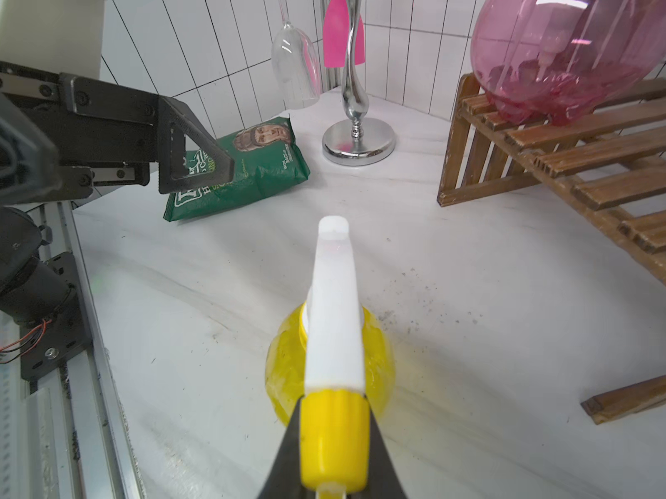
**Roughly how far is point x=489, y=439 from point x=32, y=477 in the actual scene?**
The distance is about 0.423 meters.

**Which one is more in the foreground, point x=211, y=425 or point x=419, y=230?**
Point x=211, y=425 is the nearer one.

**Tell me the distance between the camera and point x=237, y=430.**
0.267 meters.

**Report the depth value at point x=32, y=477.**
0.260 meters or so.

**Find which of point x=570, y=115 and point x=587, y=481 lies farther from the camera.**
That's point x=570, y=115.

**Please tell me the depth of point x=489, y=439 as seen from the camera.**
About 0.242 meters from the camera.

